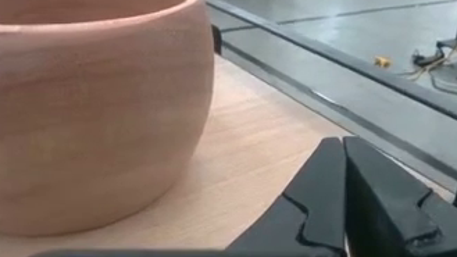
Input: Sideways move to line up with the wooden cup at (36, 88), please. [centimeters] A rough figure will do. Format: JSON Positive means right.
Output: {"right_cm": -7}
